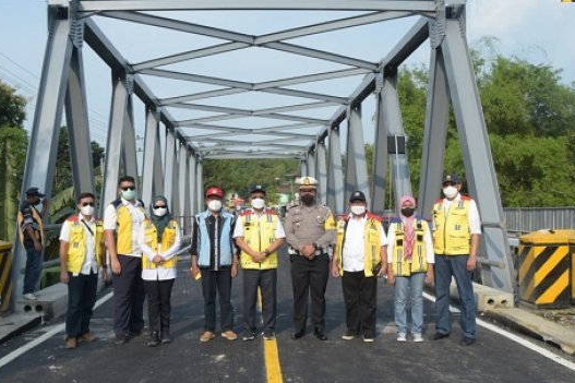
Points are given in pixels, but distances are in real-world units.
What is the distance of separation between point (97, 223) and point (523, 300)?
5863 mm

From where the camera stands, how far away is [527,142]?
111 ft

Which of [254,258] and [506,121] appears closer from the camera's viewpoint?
[254,258]

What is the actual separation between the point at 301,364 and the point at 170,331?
2253mm

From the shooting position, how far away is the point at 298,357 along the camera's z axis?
6.03 m

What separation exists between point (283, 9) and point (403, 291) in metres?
6.67

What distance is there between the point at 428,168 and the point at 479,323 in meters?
4.27

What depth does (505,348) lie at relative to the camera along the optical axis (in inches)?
257

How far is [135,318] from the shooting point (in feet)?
23.4

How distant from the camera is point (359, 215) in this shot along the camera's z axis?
7036 mm

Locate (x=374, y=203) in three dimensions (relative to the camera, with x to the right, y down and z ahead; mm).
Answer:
(2350, 324, 16877)

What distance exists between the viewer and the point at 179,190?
1199 inches

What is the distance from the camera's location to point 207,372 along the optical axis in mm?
5483

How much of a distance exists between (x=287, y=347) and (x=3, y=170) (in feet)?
24.5

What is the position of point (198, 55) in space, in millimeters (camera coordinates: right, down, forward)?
(-2138, -3258, 14768)

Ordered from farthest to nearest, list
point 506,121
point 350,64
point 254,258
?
1. point 506,121
2. point 350,64
3. point 254,258

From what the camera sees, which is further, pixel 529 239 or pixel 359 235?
pixel 529 239

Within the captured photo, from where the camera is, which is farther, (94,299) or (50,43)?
(50,43)

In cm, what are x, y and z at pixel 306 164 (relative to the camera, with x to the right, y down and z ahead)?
(111, -164, 3742)

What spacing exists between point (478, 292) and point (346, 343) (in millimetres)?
2805

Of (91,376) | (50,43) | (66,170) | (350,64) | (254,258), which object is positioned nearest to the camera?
(91,376)

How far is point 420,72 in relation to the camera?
136 ft

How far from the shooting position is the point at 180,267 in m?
14.9
